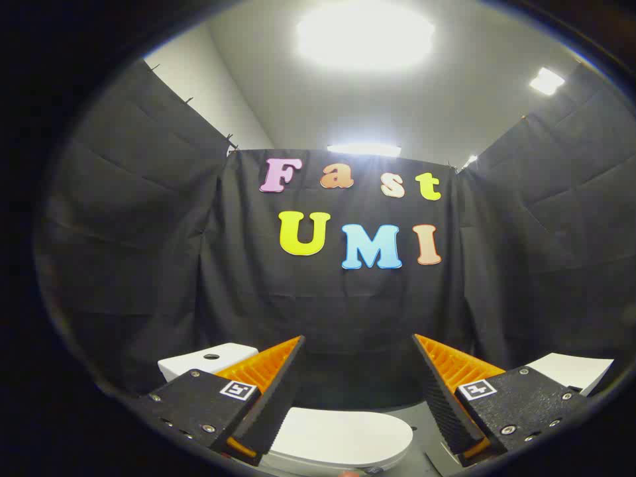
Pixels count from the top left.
Can you tell me whether the point at 340,165 or the point at 383,375 is closer to the camera?
Answer: The point at 383,375.
5 meters: is the point at 214,110 farther than that from the camera? True or false?
Answer: False.
Who's farther from the camera here, the point at 484,189 or the point at 397,384?
Answer: The point at 484,189.
quick q: the point at 344,274 farther from cam than the point at 357,206? True or false?
Answer: False.
